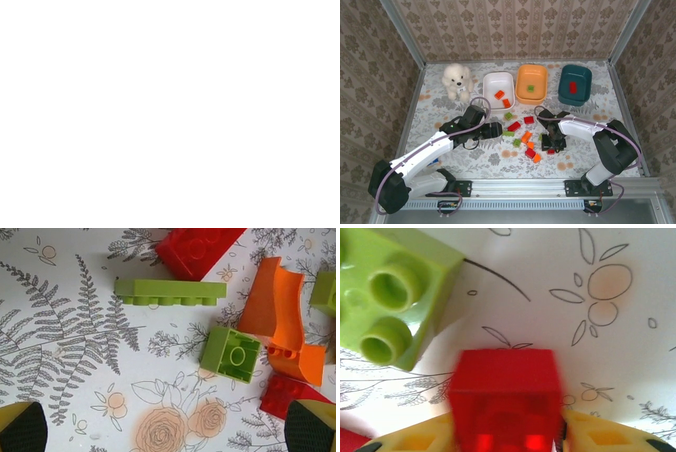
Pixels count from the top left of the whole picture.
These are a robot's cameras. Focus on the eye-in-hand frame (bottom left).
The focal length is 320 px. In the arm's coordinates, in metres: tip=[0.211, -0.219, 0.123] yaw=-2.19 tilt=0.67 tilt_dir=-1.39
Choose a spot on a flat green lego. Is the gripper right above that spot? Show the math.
Flat green lego: pixel (169, 291)
Where the gripper would land: (73, 359)
Error right in the image ~ 0.047 m
Error up in the image ~ 0.039 m
Image right, in the arm's axes = (cos(yaw), sin(yaw)) = (cos(-2.19), sin(-2.19)) = (-0.580, -0.814)
Image up, in the arm's axes = (-sin(yaw), cos(yaw)) = (0.814, -0.580)
Move = error right * image right + error up * image up = 0.047 * (-0.580, -0.814) + 0.039 * (0.814, -0.580) = (0.004, -0.061) m
New position = tip + move = (0.211, -0.219) + (0.004, -0.061) = (0.215, -0.280) m
Length of the move = sqrt(0.004**2 + (-0.061)**2) = 0.061 m
Lined up (within 0.02 m)? 0.061 >= 0.02, so no
